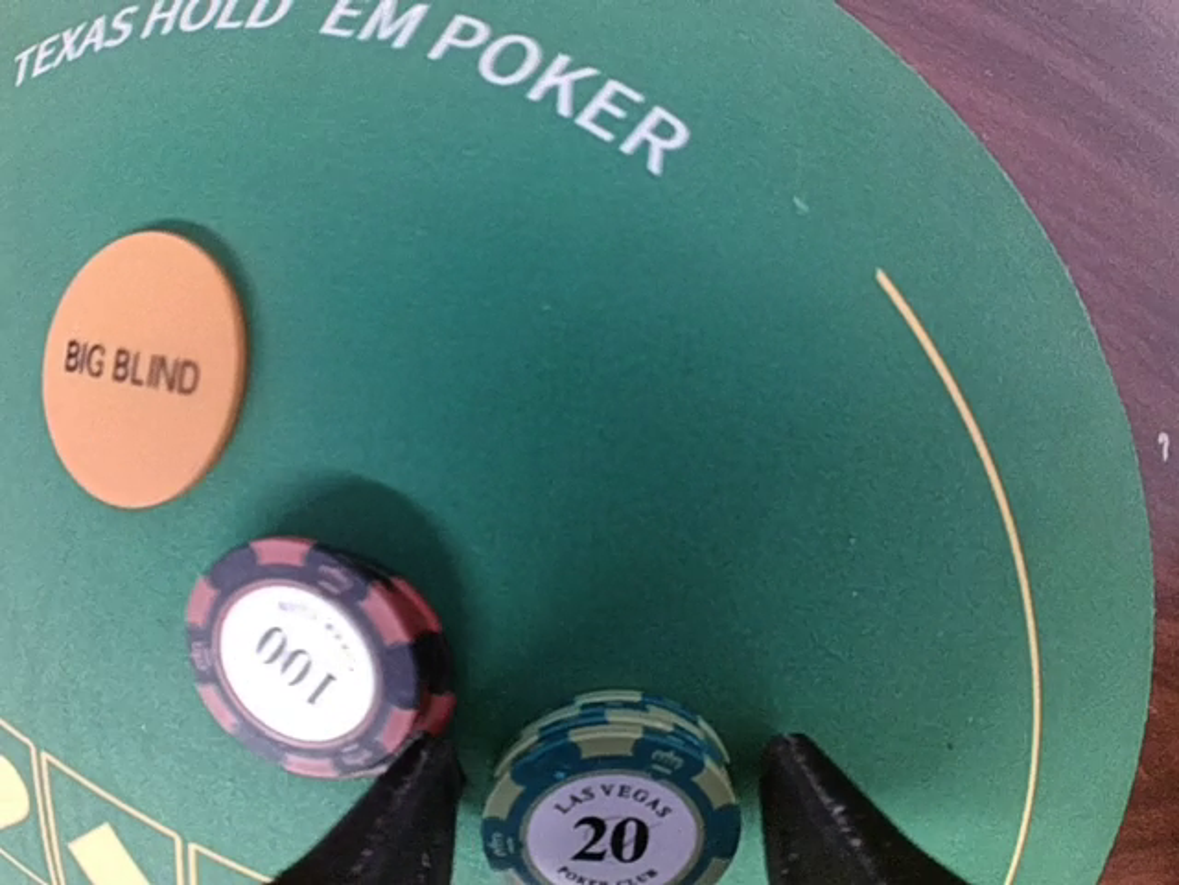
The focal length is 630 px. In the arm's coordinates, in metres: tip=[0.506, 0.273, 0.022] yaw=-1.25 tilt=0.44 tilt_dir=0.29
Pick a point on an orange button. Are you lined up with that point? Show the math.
Orange button: pixel (144, 349)
Going straight down, the gripper lands at: (608, 773)
Error right in the image ≈ -0.080 m
Error up in the image ≈ 0.072 m
Image right, in the arm's axes = (cos(yaw), sin(yaw)) = (cos(-1.25), sin(-1.25)) = (0.315, -0.949)
Image up, in the arm's axes = (-sin(yaw), cos(yaw)) = (0.949, 0.315)
Move = error right · image right + error up · image up = -0.080 · (0.315, -0.949) + 0.072 · (0.949, 0.315) = (0.043, 0.099) m
New position = tip + move = (0.506, 0.273) + (0.043, 0.099) = (0.549, 0.372) m
Distance to move = √(0.043² + 0.099²) = 0.108 m
Lined up (within 0.02 m)? 0.108 ≥ 0.02, so no
